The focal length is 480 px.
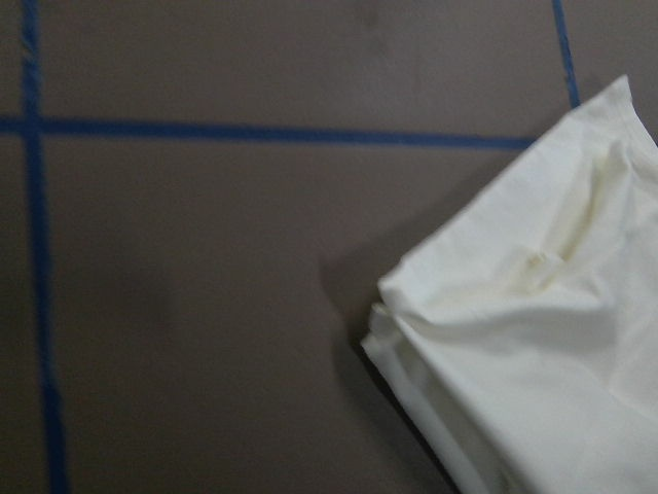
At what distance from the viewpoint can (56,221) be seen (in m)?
0.273

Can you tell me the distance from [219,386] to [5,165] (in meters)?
0.176

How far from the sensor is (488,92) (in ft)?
1.226

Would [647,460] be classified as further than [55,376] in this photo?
Yes

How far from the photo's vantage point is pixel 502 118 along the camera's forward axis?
1.222 ft

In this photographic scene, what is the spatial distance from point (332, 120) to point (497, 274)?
0.158 metres

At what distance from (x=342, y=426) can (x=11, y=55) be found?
0.983 feet

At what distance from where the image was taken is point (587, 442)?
13.06 inches

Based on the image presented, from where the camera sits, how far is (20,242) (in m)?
0.266

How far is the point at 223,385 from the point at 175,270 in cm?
7.5

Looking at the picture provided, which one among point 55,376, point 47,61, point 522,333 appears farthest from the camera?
point 522,333

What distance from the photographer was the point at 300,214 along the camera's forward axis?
0.315 m

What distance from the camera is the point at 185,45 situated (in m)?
0.310

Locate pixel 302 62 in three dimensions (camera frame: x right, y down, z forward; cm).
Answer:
(-1.9, -13.0, 33.2)

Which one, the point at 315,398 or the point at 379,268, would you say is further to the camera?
the point at 379,268

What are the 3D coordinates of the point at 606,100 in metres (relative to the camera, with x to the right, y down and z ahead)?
(0.236, -0.127, 0.406)

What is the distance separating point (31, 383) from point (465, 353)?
26.0 cm

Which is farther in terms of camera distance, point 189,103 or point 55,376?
point 189,103

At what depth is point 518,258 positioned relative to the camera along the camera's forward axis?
0.347 meters

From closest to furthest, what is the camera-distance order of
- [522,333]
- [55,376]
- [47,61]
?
1. [55,376]
2. [47,61]
3. [522,333]

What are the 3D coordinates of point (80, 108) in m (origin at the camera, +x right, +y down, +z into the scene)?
(-0.149, -0.085, 0.286)

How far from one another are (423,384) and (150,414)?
170 millimetres

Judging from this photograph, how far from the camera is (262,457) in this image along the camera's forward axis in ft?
0.940
